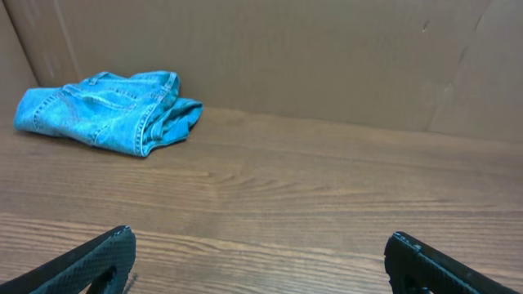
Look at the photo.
<question>How far must I push the gripper forward so the fingertips line up with the light-blue garment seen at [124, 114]? Tell me briefly.</question>
<answer>34.9 cm more.</answer>
<question>Left/right offset of the light-blue garment with respect to the end effector? Tell me briefly.</question>
<answer>23.1 cm left.</answer>
